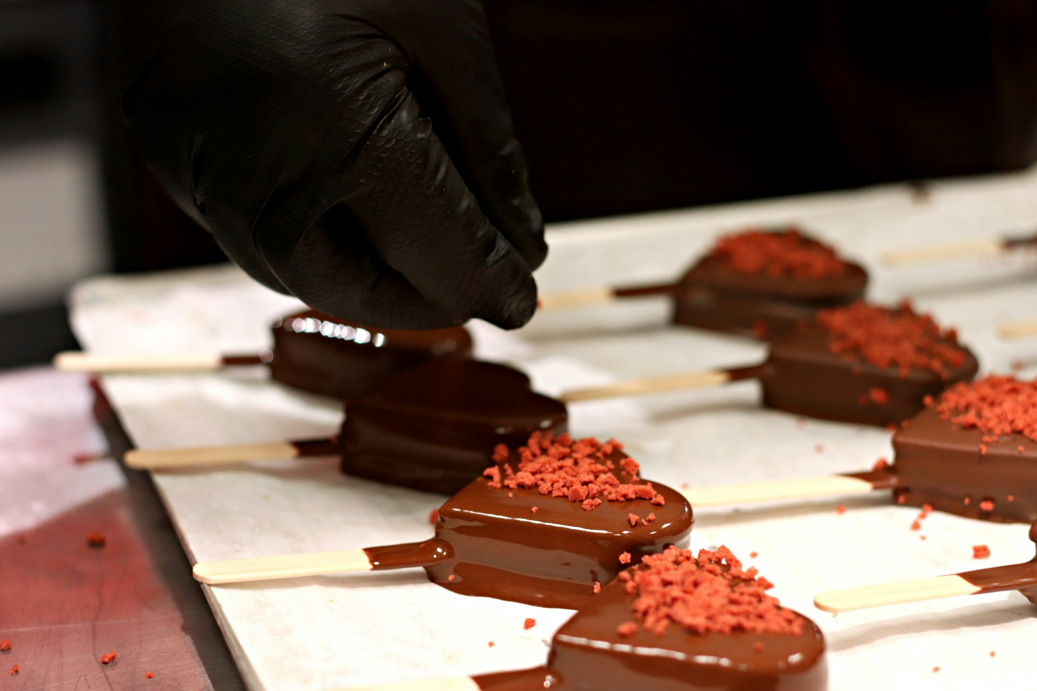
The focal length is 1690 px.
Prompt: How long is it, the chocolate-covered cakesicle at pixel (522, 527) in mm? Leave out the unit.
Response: 124

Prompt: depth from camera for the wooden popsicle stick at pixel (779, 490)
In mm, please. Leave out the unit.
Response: 470

